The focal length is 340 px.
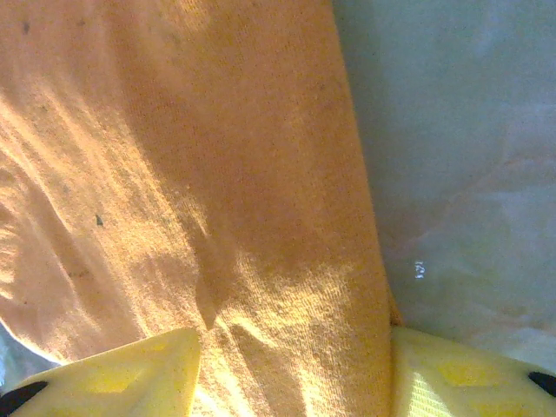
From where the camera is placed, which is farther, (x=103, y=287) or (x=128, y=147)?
(x=103, y=287)

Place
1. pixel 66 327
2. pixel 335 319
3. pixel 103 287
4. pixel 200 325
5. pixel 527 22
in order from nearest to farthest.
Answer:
pixel 527 22 → pixel 335 319 → pixel 200 325 → pixel 103 287 → pixel 66 327

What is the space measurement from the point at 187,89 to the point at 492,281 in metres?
0.080

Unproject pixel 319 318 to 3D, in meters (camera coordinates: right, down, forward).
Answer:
(0.009, 0.025, 0.078)

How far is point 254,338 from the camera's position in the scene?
0.089 meters

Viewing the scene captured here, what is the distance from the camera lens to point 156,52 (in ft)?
0.261

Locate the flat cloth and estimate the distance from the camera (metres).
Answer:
[218,174], 0.083 metres

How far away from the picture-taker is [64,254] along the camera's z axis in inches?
5.10

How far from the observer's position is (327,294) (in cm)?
7.6

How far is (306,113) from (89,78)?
6.4cm

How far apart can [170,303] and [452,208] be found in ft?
0.270

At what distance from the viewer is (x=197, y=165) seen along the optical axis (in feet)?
0.278

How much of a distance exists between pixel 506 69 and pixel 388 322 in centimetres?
5.6

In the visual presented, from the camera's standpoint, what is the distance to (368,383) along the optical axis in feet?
0.263

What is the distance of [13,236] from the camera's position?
5.98 inches

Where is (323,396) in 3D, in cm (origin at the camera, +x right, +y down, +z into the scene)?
(1.1, 4.8, 8.5)

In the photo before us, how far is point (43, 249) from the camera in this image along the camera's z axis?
141mm

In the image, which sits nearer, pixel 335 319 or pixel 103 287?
pixel 335 319
